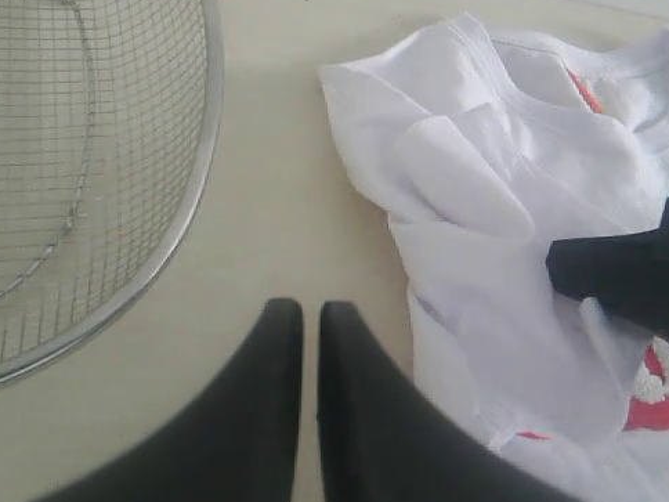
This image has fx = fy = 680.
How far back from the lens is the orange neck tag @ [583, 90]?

42.6 cm

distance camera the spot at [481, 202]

32.4 cm

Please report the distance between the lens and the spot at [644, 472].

31.6 cm

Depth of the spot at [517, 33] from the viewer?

43.1 cm

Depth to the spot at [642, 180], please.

40.2 cm

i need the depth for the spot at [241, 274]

29.9 cm

